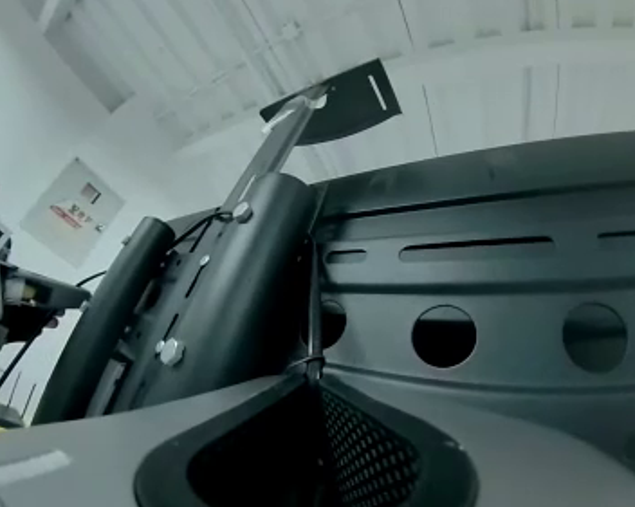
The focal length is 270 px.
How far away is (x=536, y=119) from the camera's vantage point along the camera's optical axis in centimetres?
122.6

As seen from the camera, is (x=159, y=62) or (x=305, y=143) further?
(x=159, y=62)

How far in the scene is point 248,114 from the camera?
1.685 metres

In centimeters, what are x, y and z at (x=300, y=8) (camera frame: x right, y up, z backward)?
(-8.2, 126.1, -110.6)

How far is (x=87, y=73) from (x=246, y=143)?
4.814 feet

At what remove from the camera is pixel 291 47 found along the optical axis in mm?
1306

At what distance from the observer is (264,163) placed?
30.9cm

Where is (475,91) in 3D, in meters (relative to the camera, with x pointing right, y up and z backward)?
(0.868, 0.882, -1.234)

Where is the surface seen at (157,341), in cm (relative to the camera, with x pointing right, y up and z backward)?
(-14.1, -7.9, -21.5)

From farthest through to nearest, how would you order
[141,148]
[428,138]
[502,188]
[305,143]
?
[141,148] > [428,138] > [305,143] > [502,188]

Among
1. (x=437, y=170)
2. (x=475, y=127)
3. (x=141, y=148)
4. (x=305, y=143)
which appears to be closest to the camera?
(x=437, y=170)

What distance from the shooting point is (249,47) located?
4.425ft

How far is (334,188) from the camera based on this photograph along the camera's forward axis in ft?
1.321

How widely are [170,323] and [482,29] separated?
1.642 m

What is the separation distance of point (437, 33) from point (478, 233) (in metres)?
1.424

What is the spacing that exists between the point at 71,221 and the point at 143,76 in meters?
1.199

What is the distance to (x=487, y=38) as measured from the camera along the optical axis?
0.966m

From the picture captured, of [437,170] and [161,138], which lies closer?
[437,170]

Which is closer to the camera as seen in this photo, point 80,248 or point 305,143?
point 305,143

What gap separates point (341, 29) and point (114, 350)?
63.17 inches

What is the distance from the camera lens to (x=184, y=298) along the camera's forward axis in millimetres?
232

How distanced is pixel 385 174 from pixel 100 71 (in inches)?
103.49

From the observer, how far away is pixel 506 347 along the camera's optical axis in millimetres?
100
